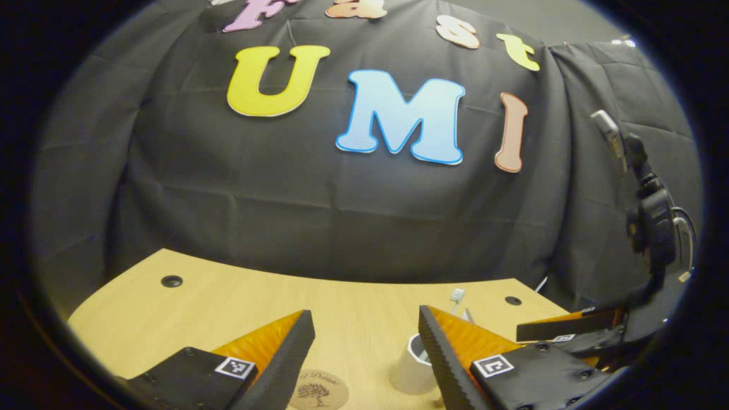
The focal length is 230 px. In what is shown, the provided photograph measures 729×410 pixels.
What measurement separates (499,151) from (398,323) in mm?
745

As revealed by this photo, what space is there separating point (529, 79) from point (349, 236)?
1167 millimetres

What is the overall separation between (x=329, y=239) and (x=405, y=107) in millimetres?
573

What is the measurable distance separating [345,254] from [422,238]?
0.274 m

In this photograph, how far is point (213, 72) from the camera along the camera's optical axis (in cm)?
57.4

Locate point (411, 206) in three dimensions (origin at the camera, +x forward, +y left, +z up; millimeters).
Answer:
(746, -157, -5)

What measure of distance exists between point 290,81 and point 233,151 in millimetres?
336

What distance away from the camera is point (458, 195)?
74.7cm

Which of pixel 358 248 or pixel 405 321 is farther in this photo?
pixel 358 248

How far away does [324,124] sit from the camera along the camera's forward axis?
0.686 meters

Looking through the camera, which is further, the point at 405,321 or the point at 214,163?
the point at 214,163

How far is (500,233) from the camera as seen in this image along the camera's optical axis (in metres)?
0.768

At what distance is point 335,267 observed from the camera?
0.754 m

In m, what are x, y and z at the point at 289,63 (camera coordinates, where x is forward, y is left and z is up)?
(0.638, 0.275, 0.584)

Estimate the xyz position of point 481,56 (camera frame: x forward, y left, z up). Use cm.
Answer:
(67.5, -50.0, 73.4)

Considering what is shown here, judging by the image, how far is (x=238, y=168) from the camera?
0.652 meters

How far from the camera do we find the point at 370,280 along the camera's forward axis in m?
0.772

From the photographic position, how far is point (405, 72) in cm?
68.4

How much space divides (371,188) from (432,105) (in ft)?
1.327

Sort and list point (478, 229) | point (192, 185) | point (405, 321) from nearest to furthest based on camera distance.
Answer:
point (405, 321) < point (192, 185) < point (478, 229)

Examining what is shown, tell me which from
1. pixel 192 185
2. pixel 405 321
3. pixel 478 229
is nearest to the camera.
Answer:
pixel 405 321

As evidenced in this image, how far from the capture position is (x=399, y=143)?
0.720 metres

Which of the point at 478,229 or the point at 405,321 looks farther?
the point at 478,229
